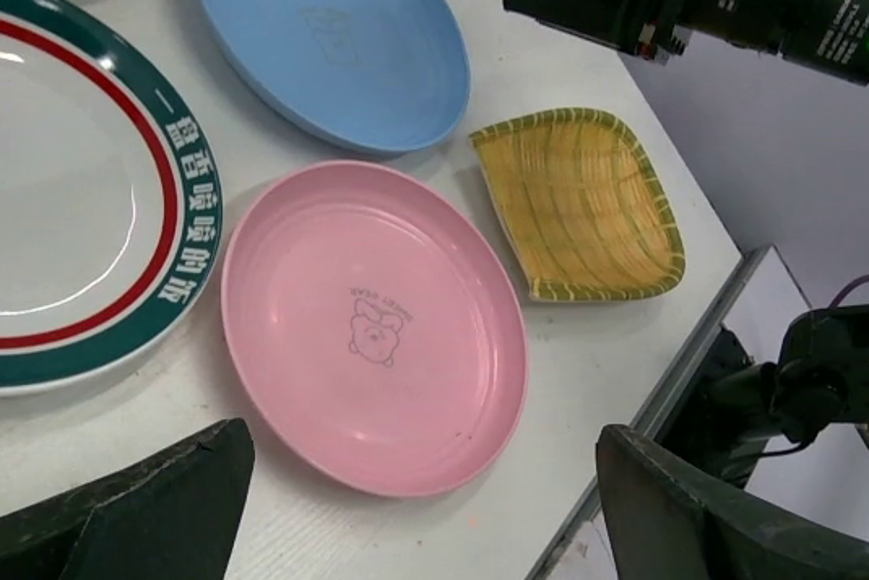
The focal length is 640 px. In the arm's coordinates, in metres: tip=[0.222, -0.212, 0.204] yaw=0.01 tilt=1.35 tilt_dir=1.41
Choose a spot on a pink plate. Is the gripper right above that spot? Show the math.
Pink plate: pixel (374, 322)
Going straight down, the gripper lands at: (188, 533)
Gap right in the image ≈ 0.086 m
Gap up in the image ≈ 0.131 m
Image right, in the arm's axes = (cos(yaw), sin(yaw)) = (cos(0.01), sin(0.01)) = (1.000, 0.010)
Image up, in the arm's axes = (-sin(yaw), cos(yaw)) = (-0.010, 1.000)
Move = gap right × image right + gap up × image up = 0.086 × (1.000, 0.010) + 0.131 × (-0.010, 1.000) = (0.085, 0.132) m
New position = tip + move = (0.222, -0.212) + (0.085, 0.132) = (0.307, -0.080) m
Distance to move = √(0.085² + 0.132²) = 0.157 m
Lined up (within 0.02 m)? 0.157 ≥ 0.02, so no
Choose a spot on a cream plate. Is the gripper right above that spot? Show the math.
Cream plate: pixel (77, 187)
Going straight down, the gripper lands at: (188, 533)
Gap right in the image ≈ -0.079 m
Gap up in the image ≈ 0.151 m
Image right, in the arm's axes = (cos(yaw), sin(yaw)) = (cos(0.01), sin(0.01)) = (1.000, 0.010)
Image up, in the arm's axes = (-sin(yaw), cos(yaw)) = (-0.010, 1.000)
Move = gap right × image right + gap up × image up = -0.079 × (1.000, 0.010) + 0.151 × (-0.010, 1.000) = (-0.081, 0.150) m
New position = tip + move = (0.222, -0.212) + (-0.081, 0.150) = (0.141, -0.062) m
Distance to move = √((-0.081)² + 0.150²) = 0.170 m
Lined up (within 0.02 m)? 0.170 ≥ 0.02, so no
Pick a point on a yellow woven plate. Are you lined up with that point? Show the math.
Yellow woven plate: pixel (579, 200)
Going straight down, the gripper lands at: (188, 533)
Gap right in the image ≈ 0.268 m
Gap up in the image ≈ 0.295 m
Image right, in the arm's axes = (cos(yaw), sin(yaw)) = (cos(0.01), sin(0.01)) = (1.000, 0.010)
Image up, in the arm's axes = (-sin(yaw), cos(yaw)) = (-0.010, 1.000)
Move = gap right × image right + gap up × image up = 0.268 × (1.000, 0.010) + 0.295 × (-0.010, 1.000) = (0.265, 0.298) m
New position = tip + move = (0.222, -0.212) + (0.265, 0.298) = (0.487, 0.086) m
Distance to move = √(0.265² + 0.298²) = 0.399 m
Lined up (within 0.02 m)? 0.399 ≥ 0.02, so no
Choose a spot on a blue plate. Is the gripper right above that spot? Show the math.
Blue plate: pixel (351, 51)
Going straight down, the gripper lands at: (188, 533)
Gap right in the image ≈ 0.052 m
Gap up in the image ≈ 0.325 m
Image right, in the arm's axes = (cos(yaw), sin(yaw)) = (cos(0.01), sin(0.01)) = (1.000, 0.010)
Image up, in the arm's axes = (-sin(yaw), cos(yaw)) = (-0.010, 1.000)
Move = gap right × image right + gap up × image up = 0.052 × (1.000, 0.010) + 0.325 × (-0.010, 1.000) = (0.049, 0.326) m
New position = tip + move = (0.222, -0.212) + (0.049, 0.326) = (0.271, 0.114) m
Distance to move = √(0.049² + 0.326²) = 0.330 m
Lined up (within 0.02 m)? 0.330 ≥ 0.02, so no
